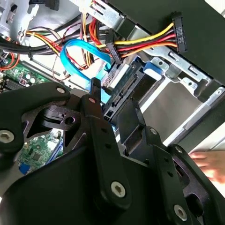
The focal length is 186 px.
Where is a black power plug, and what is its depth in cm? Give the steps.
Position in the image: (177, 32)
Edges: (176, 12), (182, 52)
Span in pixels = √((182 − 176)² + (52 − 12)²) = 40 px
True span ≈ 2.6 cm
Distance from the camera = focal length × true span / span in pixels = 186 × 2.6 / 40 = 12.1 cm
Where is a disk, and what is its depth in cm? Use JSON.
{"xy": [121, 89], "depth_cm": 18.4}
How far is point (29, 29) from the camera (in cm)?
27.1
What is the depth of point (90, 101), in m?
0.117
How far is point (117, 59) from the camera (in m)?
0.147
